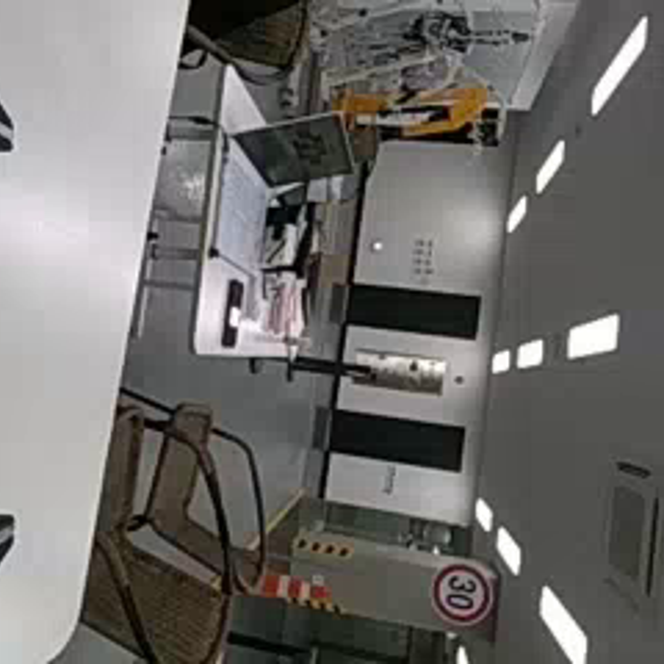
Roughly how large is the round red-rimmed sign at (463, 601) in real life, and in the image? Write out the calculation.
Real size ≈ 44.1 cm
Opposite edges: (463, 565), (463, 626)
Size in pixels = 626 - 565 = 61 px
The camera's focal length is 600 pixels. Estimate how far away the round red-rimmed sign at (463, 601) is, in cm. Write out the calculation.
Depth = focal length · real size / size in pixels = 600 · 44.1 / 61 = 433.8 cm
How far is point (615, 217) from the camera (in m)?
4.853
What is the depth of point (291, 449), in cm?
752.6
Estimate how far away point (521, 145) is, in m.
9.018
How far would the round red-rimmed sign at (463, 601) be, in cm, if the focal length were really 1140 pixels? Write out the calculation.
Depth = focal length · real size / size in pixels = 1140 · 44.1 / 61 = 824.2 cm
